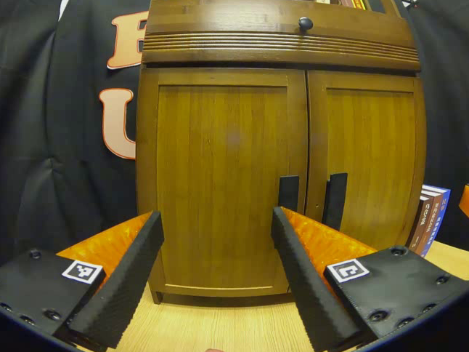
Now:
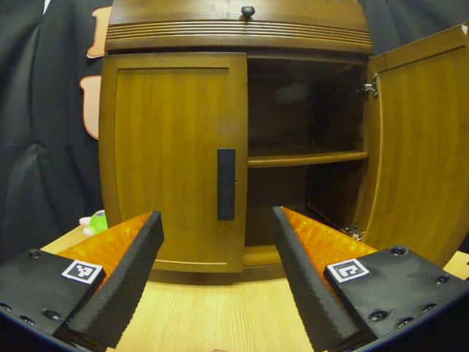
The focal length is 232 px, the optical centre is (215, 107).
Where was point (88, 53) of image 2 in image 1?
[109, 64]
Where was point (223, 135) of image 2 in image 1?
[280, 160]
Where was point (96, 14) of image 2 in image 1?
[116, 22]
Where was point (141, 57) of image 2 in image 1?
[188, 72]
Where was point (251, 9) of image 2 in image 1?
[308, 22]
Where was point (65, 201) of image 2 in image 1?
[81, 217]
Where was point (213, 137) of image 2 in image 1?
[270, 162]
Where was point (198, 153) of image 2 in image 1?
[253, 179]
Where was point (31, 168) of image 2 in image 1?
[45, 183]
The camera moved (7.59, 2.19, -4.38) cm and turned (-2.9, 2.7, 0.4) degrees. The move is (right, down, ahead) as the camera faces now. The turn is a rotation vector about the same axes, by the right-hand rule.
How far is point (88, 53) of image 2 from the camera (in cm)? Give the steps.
Same point in image 1: (109, 64)
Lens distortion: too large to triangulate
Depth by eye ≈ 92.5 cm
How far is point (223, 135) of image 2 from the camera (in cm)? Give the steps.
Same point in image 1: (280, 160)
Lens distortion: too large to triangulate
Depth by eye ≈ 40.7 cm
